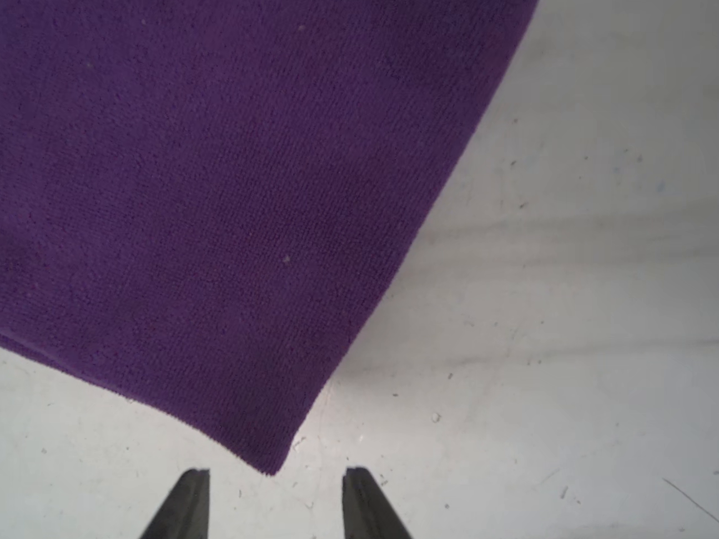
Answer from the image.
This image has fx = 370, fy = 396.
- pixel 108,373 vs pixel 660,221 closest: Pixel 108,373
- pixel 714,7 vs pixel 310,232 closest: Pixel 310,232
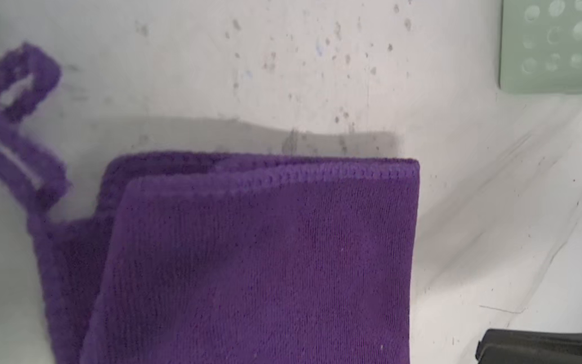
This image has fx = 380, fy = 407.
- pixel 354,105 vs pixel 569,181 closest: Pixel 354,105
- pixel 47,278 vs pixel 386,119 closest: Pixel 47,278
